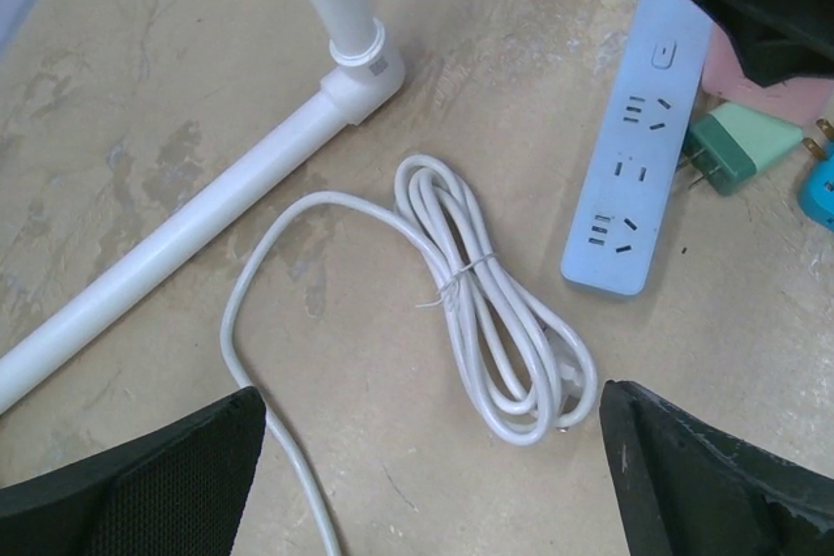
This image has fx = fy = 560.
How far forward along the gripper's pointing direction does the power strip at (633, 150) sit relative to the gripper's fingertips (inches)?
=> Around 6.9 in forward.
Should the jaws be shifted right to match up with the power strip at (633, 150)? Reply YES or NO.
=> YES.
